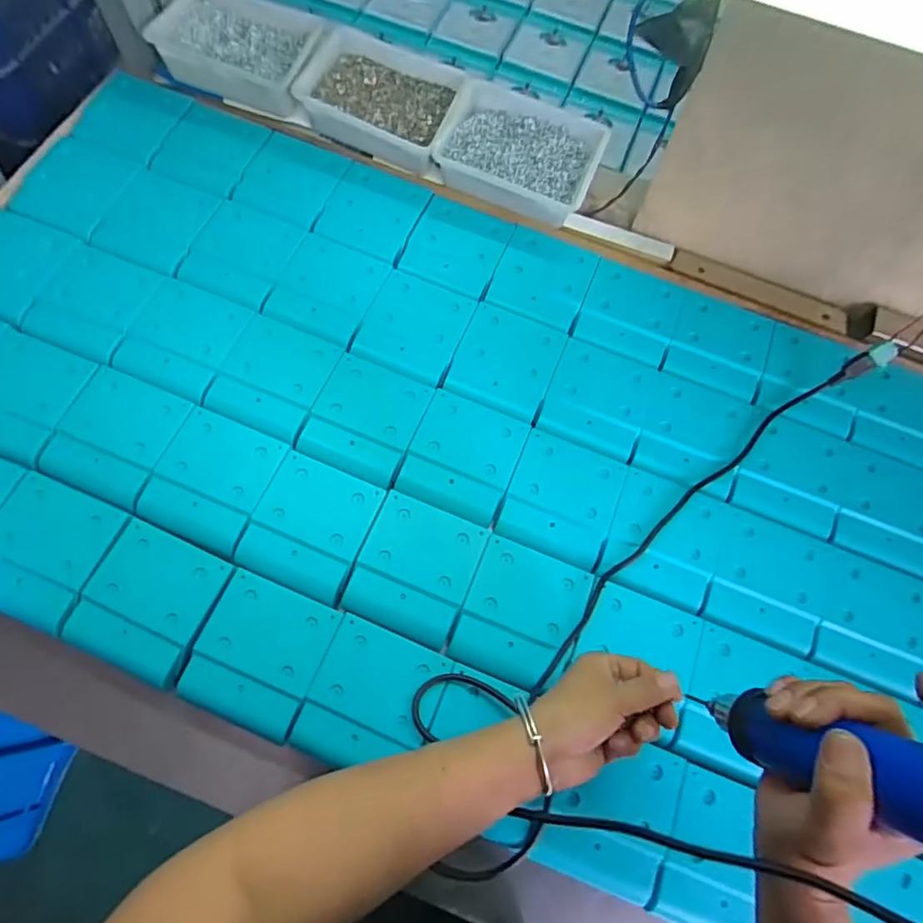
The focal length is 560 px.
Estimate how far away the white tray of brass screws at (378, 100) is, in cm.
65.6
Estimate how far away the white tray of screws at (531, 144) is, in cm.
63.7
